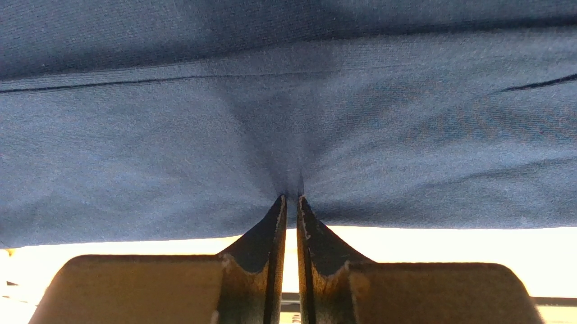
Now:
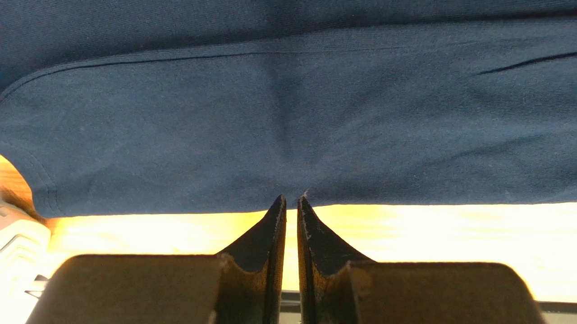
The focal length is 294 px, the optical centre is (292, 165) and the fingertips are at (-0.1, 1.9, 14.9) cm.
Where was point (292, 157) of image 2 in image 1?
[268, 183]
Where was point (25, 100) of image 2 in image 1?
out of view
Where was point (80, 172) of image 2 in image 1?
[18, 201]
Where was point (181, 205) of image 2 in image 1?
[145, 233]
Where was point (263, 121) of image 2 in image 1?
[228, 147]
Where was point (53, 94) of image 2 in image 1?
out of view
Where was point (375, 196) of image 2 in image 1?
[367, 218]
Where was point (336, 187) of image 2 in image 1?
[323, 208]
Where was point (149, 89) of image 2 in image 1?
[70, 118]
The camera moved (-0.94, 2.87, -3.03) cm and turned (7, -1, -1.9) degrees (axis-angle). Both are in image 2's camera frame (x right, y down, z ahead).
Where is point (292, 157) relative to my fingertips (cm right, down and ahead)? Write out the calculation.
In image 1: (268, 183)
Lens distortion: small
Corrected for the turn = (268, 183) rotated by (-7, 1, 1.9) degrees = (272, 219)
Shift in y = 219 - 157 = 62 px
Pixels from centre = 219 - 165 = 54 px
Depth = (focal length * move down - pixels from centre * move ahead) / shift = (294 * 2.87 - 54 * (-3.03)) / 62 = (843.78 - (-163.62)) / 62 = 1007.4 / 62 = 16.2 cm
Right of the camera = (x - centre x) * depth / focal length = (292 - 292) * 16.2 / 294 = 0.0 cm
Down from the camera = (y - centre y) * depth / focal length = (157 - 165) * 16.2 / 294 = -0.4 cm
Offset = (right, down, depth) - fingertips = (0.0, -0.4, 16.2) - (-0.1, 1.9, 14.9) = (0.1, -2.3, 1.3) cm
Is that point where the fingertips would close? no
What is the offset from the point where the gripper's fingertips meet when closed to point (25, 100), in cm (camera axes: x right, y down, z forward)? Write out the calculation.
In image 1: out of view, so can't triangulate
Estimated depth ~ 13.9 cm
Right of the camera ~ -12.8 cm
Down from the camera ~ -3.1 cm
Offset = (right, down, depth) - fingertips = (-12.8, -3.1, 13.9) - (-0.1, 1.9, 14.9) = (-12.7, -5.0, -1.0) cm
Is that point where the fingertips would close? no
